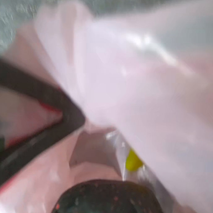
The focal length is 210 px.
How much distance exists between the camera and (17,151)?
100 mm

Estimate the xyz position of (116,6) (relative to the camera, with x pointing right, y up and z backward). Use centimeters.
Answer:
(1.0, 9.4, -21.6)

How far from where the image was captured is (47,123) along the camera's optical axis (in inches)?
4.66

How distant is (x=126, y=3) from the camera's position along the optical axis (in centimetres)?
21.3

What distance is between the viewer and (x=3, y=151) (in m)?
0.10

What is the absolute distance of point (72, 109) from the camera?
125mm

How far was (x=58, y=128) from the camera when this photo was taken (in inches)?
4.65

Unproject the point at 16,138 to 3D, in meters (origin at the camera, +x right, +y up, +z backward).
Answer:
(-0.045, -0.015, -0.105)

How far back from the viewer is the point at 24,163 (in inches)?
4.02

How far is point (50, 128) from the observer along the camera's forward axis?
0.380 ft

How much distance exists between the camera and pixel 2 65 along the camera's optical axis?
82mm
